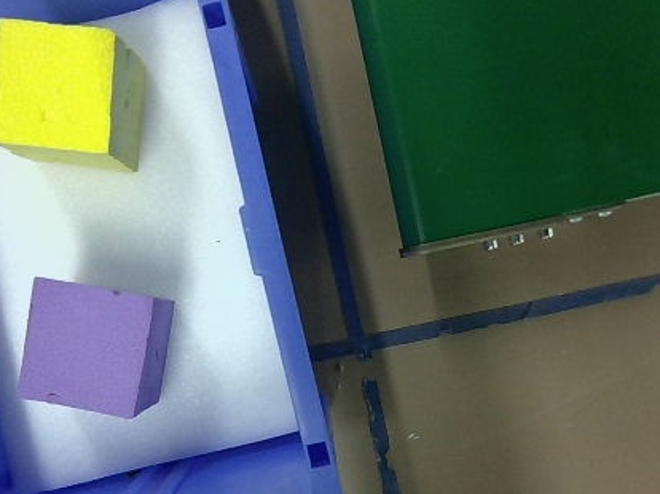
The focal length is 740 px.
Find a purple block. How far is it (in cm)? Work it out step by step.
Position in the image: (96, 348)
Endpoints: (84, 409), (105, 288)
Size in pixels = sqrt((105 - 84)^2 + (409 - 288)^2) = 123 px
Real size ≈ 5.9 cm
Distance = focal length * real size / size in pixels = 740 * 5.9 / 123 = 35.5 cm
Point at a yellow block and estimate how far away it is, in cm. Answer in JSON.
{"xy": [66, 90], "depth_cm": 35.0}
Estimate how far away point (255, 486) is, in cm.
35.4
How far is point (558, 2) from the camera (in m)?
0.36
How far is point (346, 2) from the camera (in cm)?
43.5
